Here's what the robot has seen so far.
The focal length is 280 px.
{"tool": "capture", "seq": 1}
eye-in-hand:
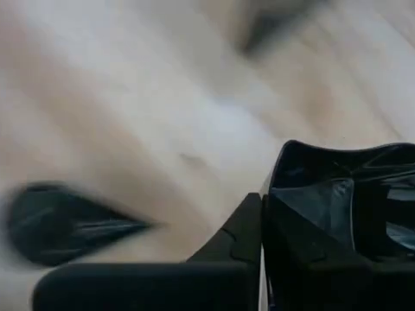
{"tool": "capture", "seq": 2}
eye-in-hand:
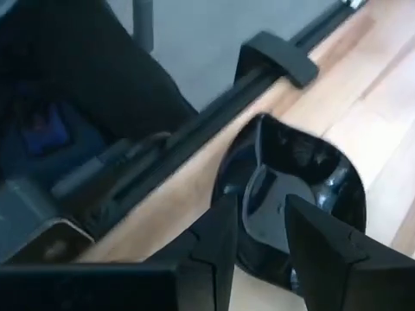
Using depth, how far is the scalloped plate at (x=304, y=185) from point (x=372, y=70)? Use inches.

5.5 inches

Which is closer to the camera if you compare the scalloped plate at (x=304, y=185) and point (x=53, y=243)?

Point (x=53, y=243)

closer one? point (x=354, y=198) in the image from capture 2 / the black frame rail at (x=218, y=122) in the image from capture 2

Point (x=354, y=198) in the image from capture 2

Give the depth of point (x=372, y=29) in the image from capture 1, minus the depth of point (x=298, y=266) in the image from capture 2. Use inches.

4.6 inches

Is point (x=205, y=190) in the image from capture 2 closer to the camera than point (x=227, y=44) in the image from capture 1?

Yes

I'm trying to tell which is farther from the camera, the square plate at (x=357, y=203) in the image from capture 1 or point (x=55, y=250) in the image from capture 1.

Point (x=55, y=250) in the image from capture 1

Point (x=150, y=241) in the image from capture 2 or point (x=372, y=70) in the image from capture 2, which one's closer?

Point (x=150, y=241) in the image from capture 2

